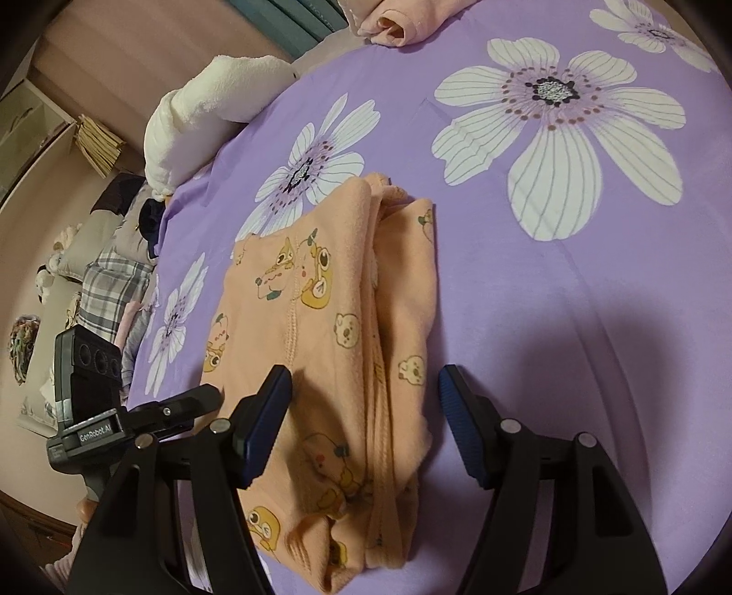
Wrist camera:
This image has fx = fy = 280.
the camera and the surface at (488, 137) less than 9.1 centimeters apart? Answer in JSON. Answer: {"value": false}
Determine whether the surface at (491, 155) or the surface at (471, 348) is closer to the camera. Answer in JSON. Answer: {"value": "surface at (471, 348)"}
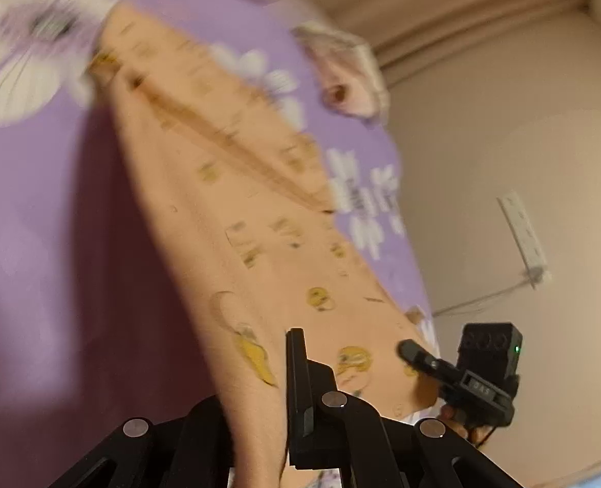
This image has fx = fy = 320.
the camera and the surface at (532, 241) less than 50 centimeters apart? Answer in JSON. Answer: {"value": false}
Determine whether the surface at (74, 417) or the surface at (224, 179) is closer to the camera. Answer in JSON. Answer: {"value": "surface at (74, 417)"}
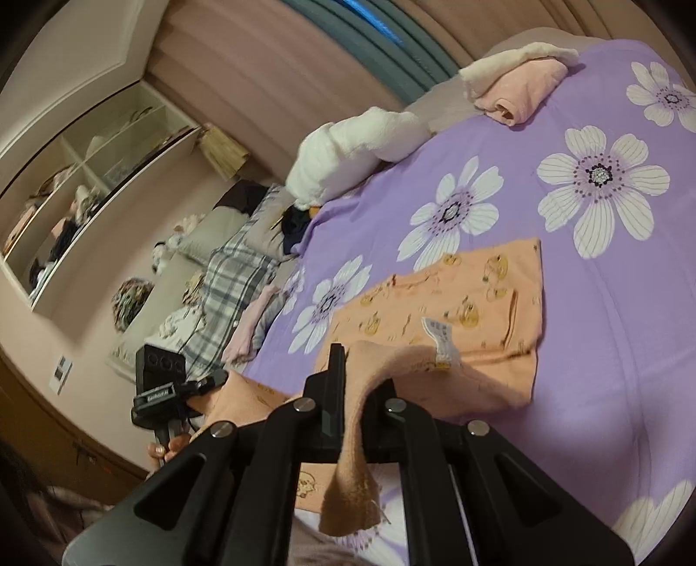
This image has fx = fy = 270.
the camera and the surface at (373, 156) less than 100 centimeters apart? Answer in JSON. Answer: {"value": true}
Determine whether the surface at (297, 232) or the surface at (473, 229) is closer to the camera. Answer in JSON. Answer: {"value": "surface at (473, 229)"}
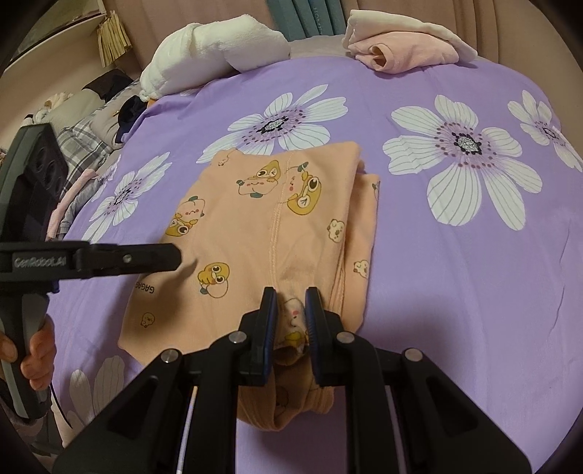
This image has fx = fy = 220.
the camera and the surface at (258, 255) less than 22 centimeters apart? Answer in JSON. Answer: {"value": true}
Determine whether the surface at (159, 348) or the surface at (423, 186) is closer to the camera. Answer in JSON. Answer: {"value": "surface at (159, 348)"}
